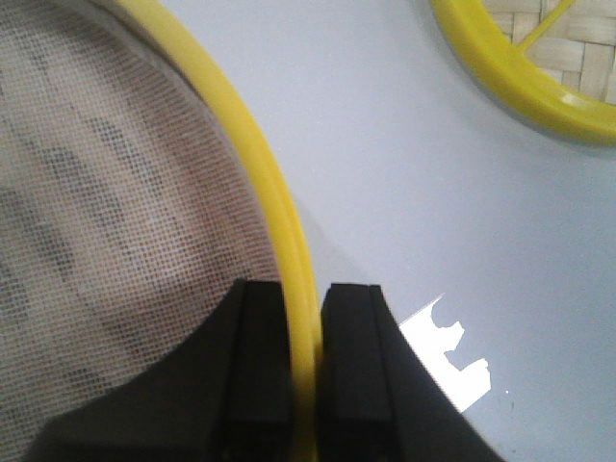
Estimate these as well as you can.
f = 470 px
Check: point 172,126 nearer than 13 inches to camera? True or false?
true

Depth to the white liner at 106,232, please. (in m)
0.163 metres

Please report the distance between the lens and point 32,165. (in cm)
16.3 centimetres

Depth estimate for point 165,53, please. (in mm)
112 millimetres

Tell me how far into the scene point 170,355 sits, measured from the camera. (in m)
0.085 metres

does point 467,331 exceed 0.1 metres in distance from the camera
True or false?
true

